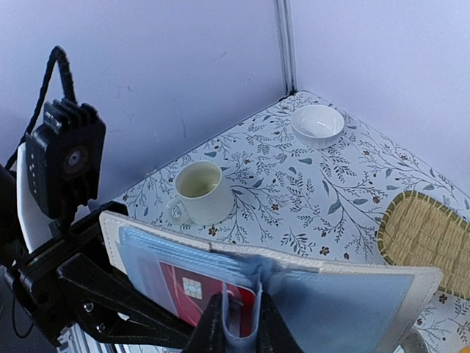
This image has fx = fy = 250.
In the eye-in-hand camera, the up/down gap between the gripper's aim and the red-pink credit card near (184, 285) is 0.5 centimetres up.
